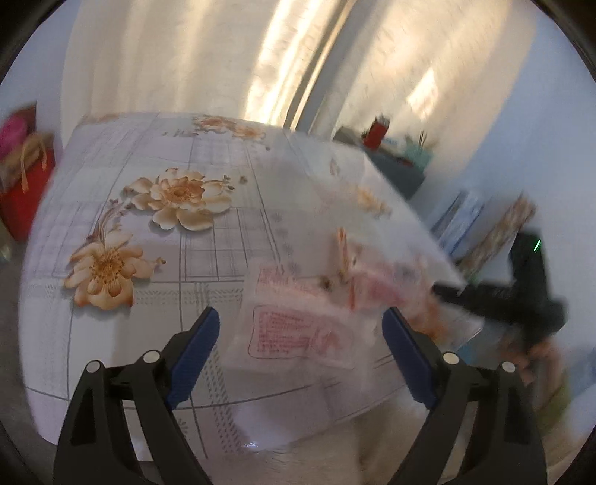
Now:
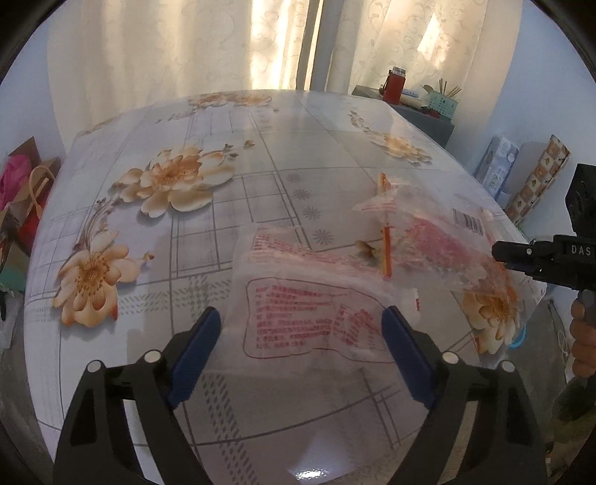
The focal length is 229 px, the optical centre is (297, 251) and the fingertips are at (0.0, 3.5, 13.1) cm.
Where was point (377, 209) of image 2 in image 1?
[339, 253]
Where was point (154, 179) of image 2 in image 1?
[163, 194]
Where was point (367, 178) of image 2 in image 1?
[334, 225]
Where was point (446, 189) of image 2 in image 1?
[396, 241]
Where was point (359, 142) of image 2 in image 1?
[333, 191]
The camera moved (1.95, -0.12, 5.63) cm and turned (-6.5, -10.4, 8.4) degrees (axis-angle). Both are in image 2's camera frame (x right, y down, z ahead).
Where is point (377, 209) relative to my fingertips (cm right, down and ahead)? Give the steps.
Same point in image 1: (339, 253)
Lens distortion: small
With the camera's turn undone = (339, 253) rotated by (6.5, 10.4, -8.4) degrees = (382, 217)
Shift in y = 217 - 209 = 8 px, too small to triangulate
Depth ~ 18.9 cm
Right of the camera ~ 7.0 cm
Down from the camera ~ -3.7 cm
Offset = (right, down, depth) - fingertips = (7.0, -3.7, 18.9) - (0.0, 3.5, 13.1) = (7.0, -7.2, 5.8) cm
Is that point where the fingertips would close? no
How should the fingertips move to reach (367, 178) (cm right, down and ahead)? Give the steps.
Same point in image 1: (334, 225)
Lens distortion: too large to triangulate
Depth ~ 22.4 cm
Right of the camera ~ 7.3 cm
Down from the camera ~ -7.5 cm
Offset = (right, down, depth) - fingertips = (7.3, -7.5, 22.4) - (0.0, 3.5, 13.1) = (7.3, -11.0, 9.3) cm
Is that point where the fingertips would close? no
